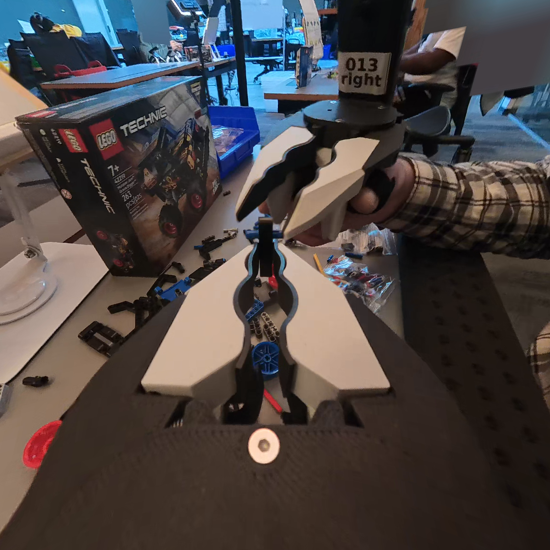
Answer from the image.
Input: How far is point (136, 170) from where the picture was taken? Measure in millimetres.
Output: Estimated at 277 millimetres.
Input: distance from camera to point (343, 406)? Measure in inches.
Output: I'd estimate 2.4 inches.
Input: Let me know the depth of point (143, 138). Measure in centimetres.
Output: Looks like 28.0 centimetres.
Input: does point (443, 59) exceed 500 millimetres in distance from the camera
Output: Yes
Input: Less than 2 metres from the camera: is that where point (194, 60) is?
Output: No
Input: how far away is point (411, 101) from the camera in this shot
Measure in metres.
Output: Roughly 1.582 metres.
